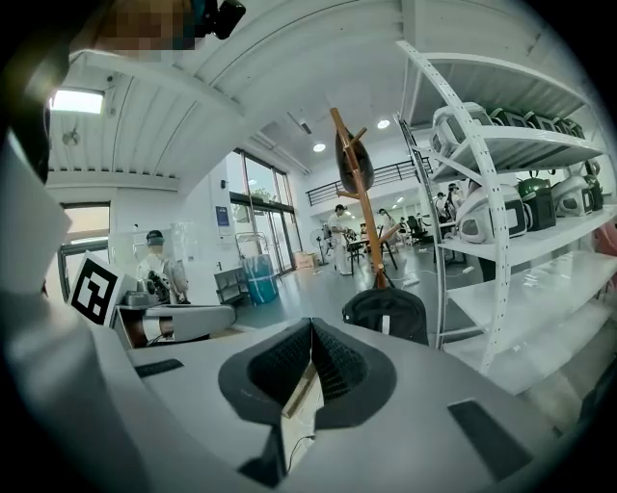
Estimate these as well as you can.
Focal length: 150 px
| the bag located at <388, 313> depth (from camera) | 44.0 centimetres |
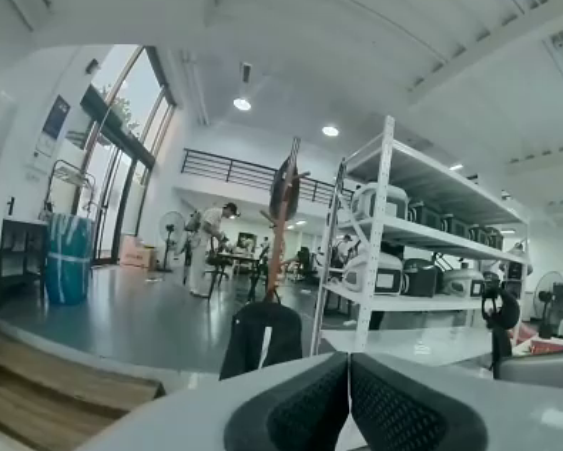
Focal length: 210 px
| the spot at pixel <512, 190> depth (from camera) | 222.3 centimetres |
